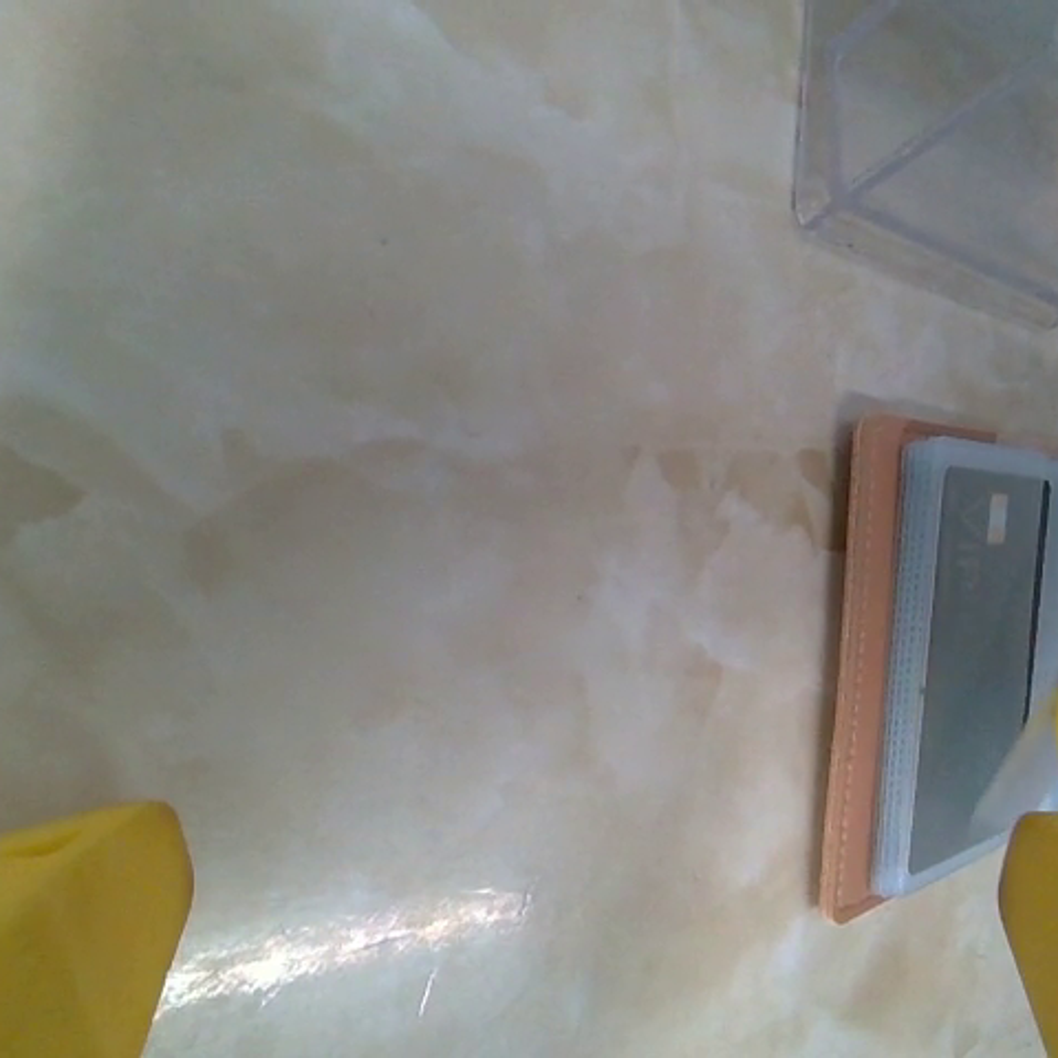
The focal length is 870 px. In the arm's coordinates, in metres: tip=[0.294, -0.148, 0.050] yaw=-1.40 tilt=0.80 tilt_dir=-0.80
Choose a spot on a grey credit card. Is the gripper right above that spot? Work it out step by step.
Grey credit card: pixel (990, 512)
Spot straight below the gripper: (425, 771)
Offset right in the image ≈ 0.129 m
Offset up in the image ≈ 0.037 m
Image right, in the arm's axes = (cos(yaw), sin(yaw)) = (cos(-1.40), sin(-1.40)) = (0.170, -0.985)
Image up, in the arm's axes = (-sin(yaw), cos(yaw)) = (0.985, 0.170)
Move = offset right × image right + offset up × image up = 0.129 × (0.170, -0.985) + 0.037 × (0.985, 0.170) = (0.058, -0.121) m
Target = tip + move = (0.294, -0.148) + (0.058, -0.121) = (0.352, -0.269) m
Length of the move = √(0.058² + (-0.121)²) = 0.134 m
Lined up (within 0.02 m)? 0.134 ≥ 0.02, so no
